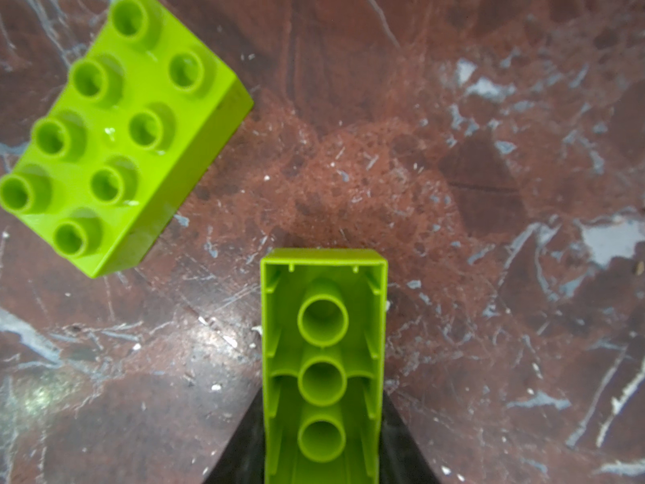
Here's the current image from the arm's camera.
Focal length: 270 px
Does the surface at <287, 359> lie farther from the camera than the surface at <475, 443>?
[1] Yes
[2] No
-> [2] No
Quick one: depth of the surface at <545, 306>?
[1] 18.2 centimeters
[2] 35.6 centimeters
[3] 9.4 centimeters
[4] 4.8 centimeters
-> [3] 9.4 centimeters
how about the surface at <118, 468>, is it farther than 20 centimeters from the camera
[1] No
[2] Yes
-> [1] No
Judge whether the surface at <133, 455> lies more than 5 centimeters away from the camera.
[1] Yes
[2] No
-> [1] Yes
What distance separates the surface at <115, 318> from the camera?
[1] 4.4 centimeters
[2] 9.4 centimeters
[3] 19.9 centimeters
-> [2] 9.4 centimeters
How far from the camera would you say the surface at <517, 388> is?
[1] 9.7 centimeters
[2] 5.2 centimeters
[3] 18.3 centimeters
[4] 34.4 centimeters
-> [1] 9.7 centimeters
